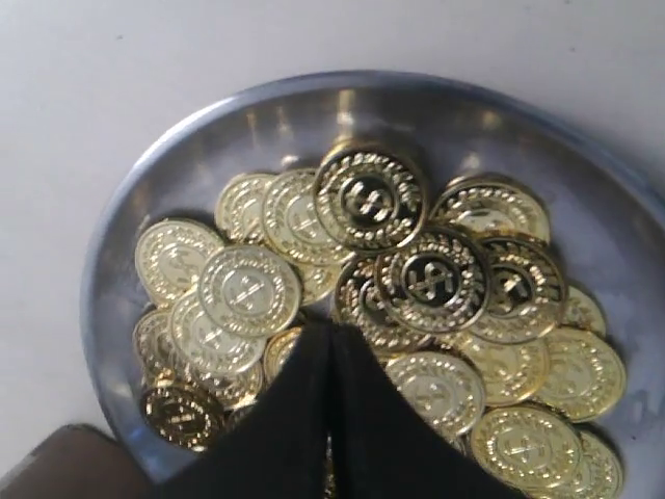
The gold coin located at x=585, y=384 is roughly 21 mm across.
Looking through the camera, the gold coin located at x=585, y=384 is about 155 mm away.
